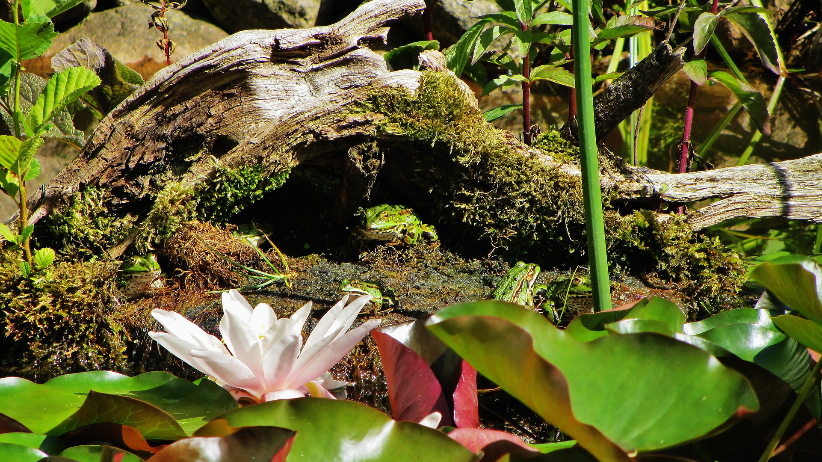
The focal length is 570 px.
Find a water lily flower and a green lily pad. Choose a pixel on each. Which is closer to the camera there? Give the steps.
Water lily flower: at (267, 347), depth: about 36.0 cm
Green lily pad: at (598, 377), depth: about 28.4 cm
Compare the depths: 28.4 < 36.0
Closer to the camera: green lily pad
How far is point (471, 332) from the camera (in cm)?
26.5
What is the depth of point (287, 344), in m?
0.352
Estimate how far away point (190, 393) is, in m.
0.377
